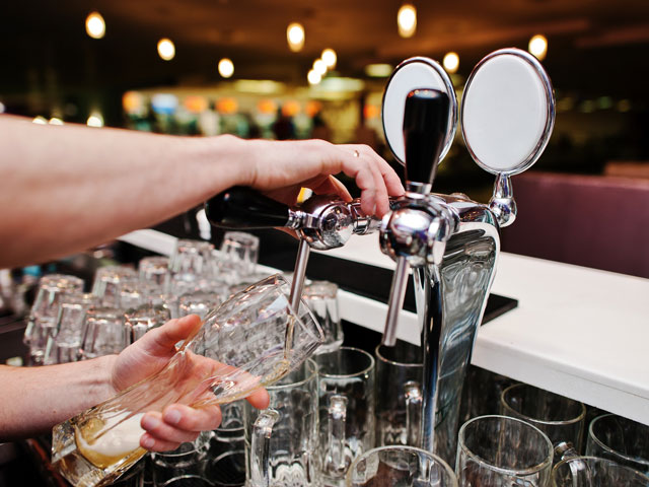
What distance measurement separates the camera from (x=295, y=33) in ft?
18.7

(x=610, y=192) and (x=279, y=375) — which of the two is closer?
(x=279, y=375)

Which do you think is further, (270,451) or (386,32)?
(386,32)

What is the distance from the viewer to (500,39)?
8273mm

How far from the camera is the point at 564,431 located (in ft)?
2.24

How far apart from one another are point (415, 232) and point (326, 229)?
0.11 m

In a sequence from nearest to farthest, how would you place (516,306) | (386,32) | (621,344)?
(621,344)
(516,306)
(386,32)

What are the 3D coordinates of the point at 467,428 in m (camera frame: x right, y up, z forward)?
(0.18, -0.23, 0.64)

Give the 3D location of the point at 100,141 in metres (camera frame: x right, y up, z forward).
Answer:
(-0.19, 0.09, 0.45)

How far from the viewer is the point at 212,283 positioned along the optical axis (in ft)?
3.71

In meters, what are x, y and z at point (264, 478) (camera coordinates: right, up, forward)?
(-0.07, -0.29, 0.64)

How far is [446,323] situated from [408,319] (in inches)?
11.1

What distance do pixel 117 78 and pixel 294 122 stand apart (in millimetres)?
7018

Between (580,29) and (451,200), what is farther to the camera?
(580,29)

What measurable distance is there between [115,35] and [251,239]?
318 inches

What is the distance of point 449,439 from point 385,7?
658 centimetres

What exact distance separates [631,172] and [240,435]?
13.7 feet

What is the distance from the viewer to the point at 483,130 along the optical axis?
663 mm

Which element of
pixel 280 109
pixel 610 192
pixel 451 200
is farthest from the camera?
pixel 280 109

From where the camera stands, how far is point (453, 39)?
8.31m

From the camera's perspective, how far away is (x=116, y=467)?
0.64 meters

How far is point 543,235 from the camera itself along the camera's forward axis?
2521 mm

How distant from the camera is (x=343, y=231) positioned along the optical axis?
54 cm
